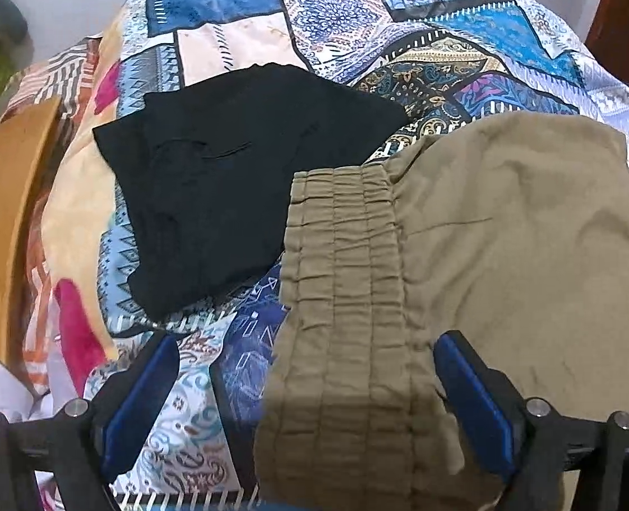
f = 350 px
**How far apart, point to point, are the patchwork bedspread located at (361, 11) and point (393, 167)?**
Roughly 43.3 centimeters

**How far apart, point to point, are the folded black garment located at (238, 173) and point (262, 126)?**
Roughly 6.5 centimeters

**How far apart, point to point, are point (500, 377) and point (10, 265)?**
Roughly 43.4 centimeters

